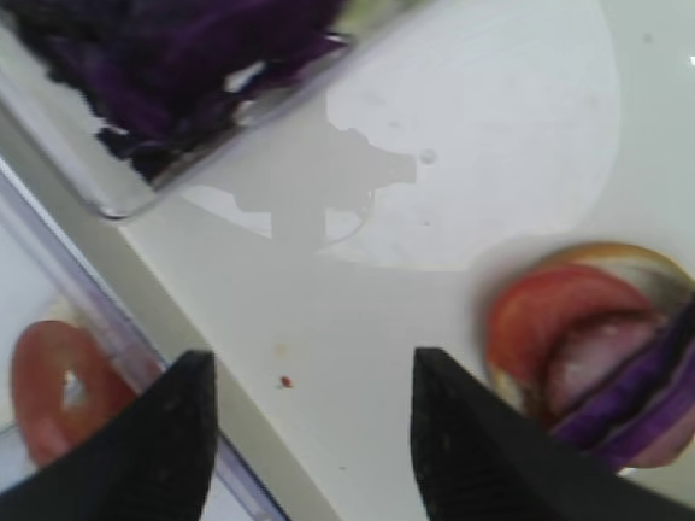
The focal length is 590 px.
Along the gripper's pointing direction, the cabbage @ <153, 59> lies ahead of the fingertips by 86 mm.
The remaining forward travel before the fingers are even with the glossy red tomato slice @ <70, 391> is 74 mm.
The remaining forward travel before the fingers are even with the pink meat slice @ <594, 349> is 84 mm.
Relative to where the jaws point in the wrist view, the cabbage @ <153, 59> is 60 mm up.
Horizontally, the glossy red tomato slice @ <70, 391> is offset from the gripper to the left.
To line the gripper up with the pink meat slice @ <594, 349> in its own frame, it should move 102 mm right and 39 mm down.
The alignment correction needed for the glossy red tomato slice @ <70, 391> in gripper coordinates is 84 mm left and 49 mm down.
